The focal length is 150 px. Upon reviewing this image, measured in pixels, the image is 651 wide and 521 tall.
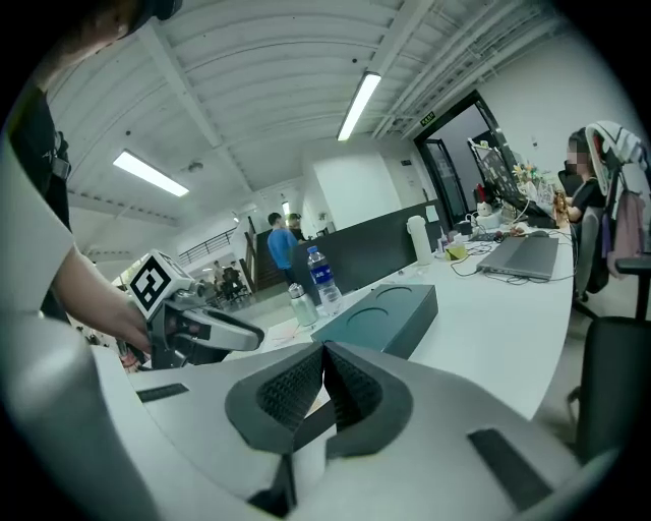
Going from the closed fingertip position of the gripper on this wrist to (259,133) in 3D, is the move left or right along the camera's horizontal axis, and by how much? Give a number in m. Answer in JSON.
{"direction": "left", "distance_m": 0.879}

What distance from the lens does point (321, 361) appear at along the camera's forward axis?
0.095 meters

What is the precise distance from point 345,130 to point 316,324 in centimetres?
249.3

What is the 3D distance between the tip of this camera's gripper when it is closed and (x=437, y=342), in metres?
0.251

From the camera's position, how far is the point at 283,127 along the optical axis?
173.9 cm

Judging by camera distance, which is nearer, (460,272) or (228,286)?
(460,272)

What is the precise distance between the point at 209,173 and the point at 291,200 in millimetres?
2049

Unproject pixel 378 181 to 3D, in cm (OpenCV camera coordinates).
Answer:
(101.0, -154.8, 260.5)

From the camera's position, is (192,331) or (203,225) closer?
(192,331)

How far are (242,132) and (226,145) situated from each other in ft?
0.891

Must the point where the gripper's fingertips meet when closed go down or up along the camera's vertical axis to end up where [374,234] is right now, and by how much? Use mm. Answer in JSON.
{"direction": "up", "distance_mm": 171}

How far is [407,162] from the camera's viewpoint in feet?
9.019

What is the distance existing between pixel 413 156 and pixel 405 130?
0.592 metres

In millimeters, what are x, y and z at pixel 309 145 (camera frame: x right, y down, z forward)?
(-275, -2114, 2329)

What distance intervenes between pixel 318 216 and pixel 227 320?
2848 mm

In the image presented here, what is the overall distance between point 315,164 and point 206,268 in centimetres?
420.0

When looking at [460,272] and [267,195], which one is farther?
[267,195]

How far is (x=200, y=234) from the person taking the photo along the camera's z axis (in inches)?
142.47

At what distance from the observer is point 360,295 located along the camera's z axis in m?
0.558

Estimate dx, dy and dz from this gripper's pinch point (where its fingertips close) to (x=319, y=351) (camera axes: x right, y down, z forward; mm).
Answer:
(3, 6, -11)

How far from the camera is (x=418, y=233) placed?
568 mm

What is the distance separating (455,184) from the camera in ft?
9.299

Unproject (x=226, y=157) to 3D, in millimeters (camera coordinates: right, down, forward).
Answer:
(-1406, -1519, 1705)

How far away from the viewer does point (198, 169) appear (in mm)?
1433

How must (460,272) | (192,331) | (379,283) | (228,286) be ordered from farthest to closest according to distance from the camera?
(228,286) → (379,283) → (460,272) → (192,331)

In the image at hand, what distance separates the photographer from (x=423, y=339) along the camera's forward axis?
24.3 cm

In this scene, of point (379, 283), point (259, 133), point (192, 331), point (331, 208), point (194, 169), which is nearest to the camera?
point (192, 331)
